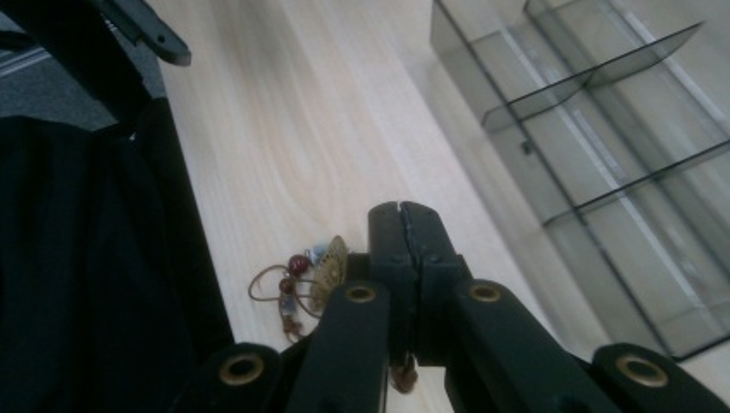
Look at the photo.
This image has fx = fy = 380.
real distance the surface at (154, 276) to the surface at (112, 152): 4.5 inches
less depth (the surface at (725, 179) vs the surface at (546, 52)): The surface at (725, 179)
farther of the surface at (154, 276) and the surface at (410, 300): The surface at (154, 276)
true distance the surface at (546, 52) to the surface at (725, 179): 4.4 inches
